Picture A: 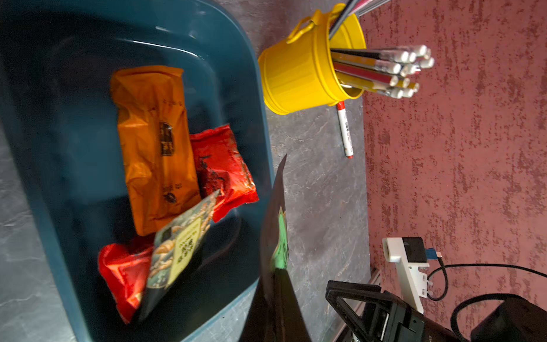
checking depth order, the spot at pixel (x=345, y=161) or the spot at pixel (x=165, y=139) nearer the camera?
The spot at pixel (x=165, y=139)
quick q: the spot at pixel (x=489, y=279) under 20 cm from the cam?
No
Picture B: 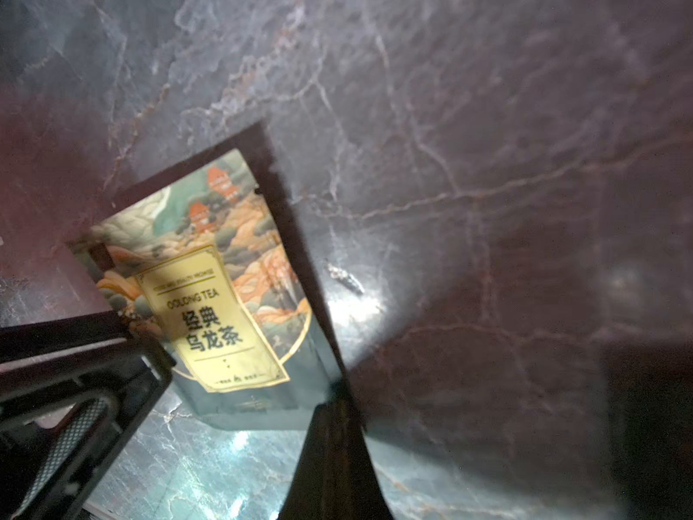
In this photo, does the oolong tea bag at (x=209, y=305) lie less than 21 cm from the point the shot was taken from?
Yes
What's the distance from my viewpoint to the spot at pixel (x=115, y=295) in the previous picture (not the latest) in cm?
14.3 cm
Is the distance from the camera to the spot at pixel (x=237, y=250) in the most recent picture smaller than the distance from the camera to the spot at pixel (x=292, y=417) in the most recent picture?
Yes
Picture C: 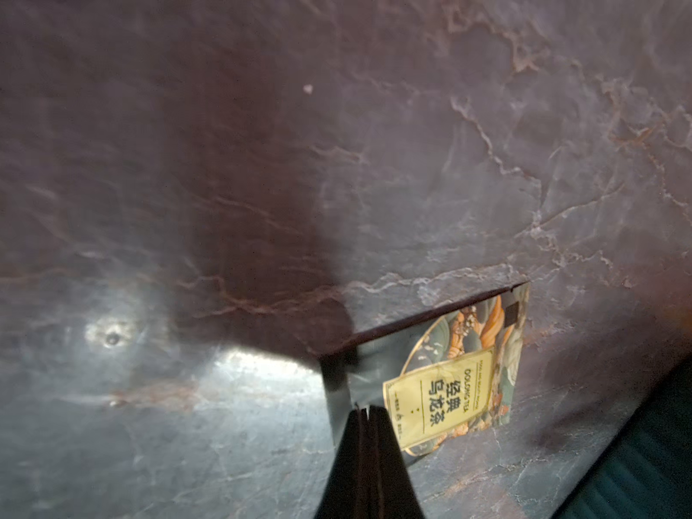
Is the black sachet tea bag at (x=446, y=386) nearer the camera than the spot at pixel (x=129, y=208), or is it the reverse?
The spot at pixel (x=129, y=208)
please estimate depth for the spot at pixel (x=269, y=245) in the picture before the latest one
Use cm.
8.1 cm
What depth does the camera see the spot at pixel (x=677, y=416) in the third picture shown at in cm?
19.5 cm
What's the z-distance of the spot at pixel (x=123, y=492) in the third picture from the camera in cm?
9.5 cm
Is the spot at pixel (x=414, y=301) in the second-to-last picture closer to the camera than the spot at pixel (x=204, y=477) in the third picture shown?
Yes
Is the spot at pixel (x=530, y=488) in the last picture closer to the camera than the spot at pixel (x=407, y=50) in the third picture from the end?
No
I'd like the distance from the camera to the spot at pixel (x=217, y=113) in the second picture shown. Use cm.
7.7 cm
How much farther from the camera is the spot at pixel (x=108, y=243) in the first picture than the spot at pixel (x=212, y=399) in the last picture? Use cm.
7.8 cm
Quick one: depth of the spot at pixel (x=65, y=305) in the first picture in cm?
10.9 cm
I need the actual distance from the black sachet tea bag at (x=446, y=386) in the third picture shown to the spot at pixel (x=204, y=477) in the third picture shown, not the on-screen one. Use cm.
9.3 cm
